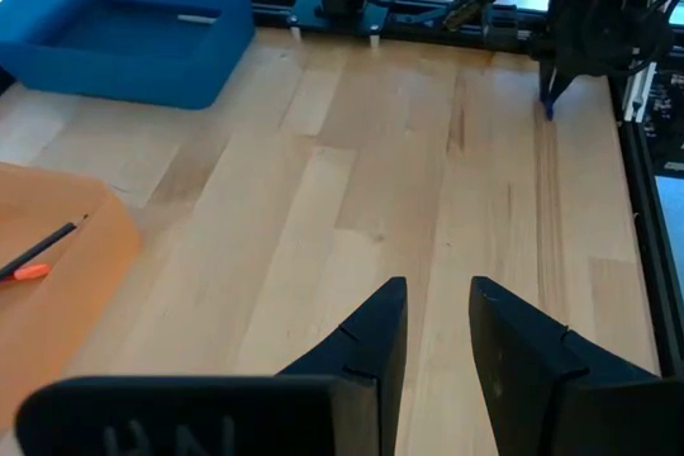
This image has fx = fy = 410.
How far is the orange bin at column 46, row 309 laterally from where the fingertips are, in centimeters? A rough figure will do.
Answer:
27 cm to the left
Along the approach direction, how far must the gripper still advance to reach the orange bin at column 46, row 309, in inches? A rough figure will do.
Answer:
Around 6 in
